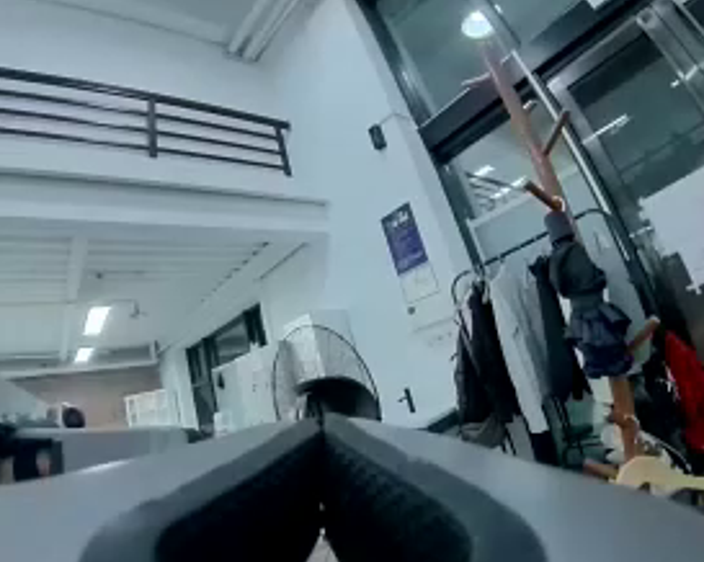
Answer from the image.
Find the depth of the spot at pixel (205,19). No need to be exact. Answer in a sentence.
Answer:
The camera depth at the spot at pixel (205,19) is 3.3 meters.
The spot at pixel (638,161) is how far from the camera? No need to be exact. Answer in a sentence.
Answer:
The spot at pixel (638,161) is at a depth of 1.8 meters.
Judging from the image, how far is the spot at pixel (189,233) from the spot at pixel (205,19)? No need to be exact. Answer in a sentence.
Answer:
The real-world distance between the spot at pixel (189,233) and the spot at pixel (205,19) is approximately 2.5 meters.
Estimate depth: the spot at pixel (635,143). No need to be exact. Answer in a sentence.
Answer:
In this image, the depth of the spot at pixel (635,143) is roughly 1.8 meters.
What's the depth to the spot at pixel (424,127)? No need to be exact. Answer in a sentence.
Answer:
The range from the camera to the spot at pixel (424,127) is 2.7 meters.
